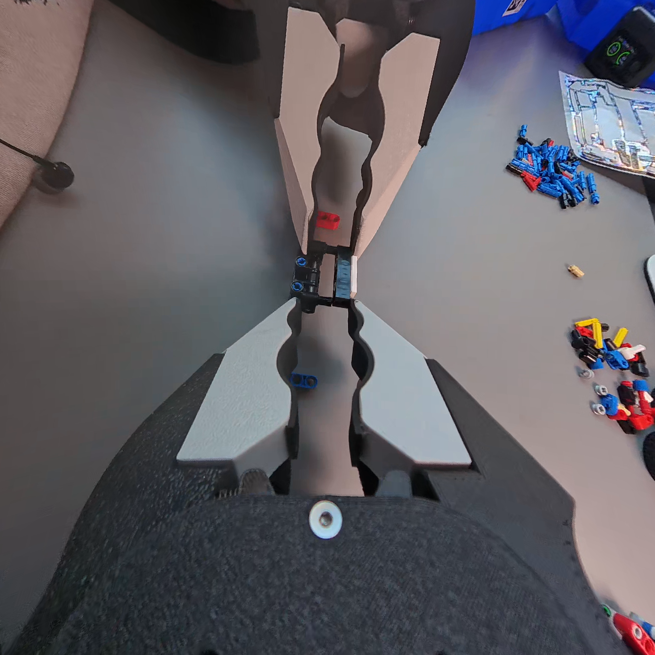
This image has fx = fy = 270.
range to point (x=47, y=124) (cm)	16.0
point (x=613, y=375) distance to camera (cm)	22.1
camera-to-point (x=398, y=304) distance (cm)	19.3
